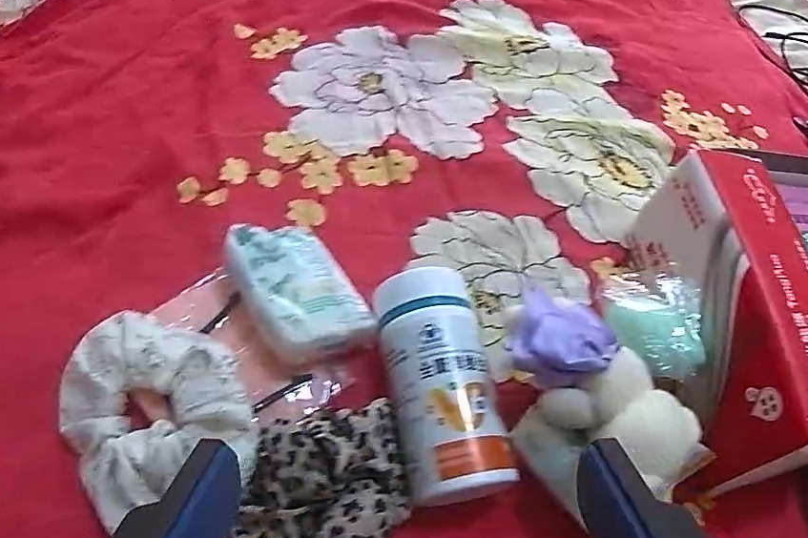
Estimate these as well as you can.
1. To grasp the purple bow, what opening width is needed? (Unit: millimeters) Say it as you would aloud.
forty-four millimetres
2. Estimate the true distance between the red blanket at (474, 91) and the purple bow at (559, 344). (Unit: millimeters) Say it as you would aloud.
two hundred sixty-two millimetres
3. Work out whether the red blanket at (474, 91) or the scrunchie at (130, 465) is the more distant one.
the red blanket
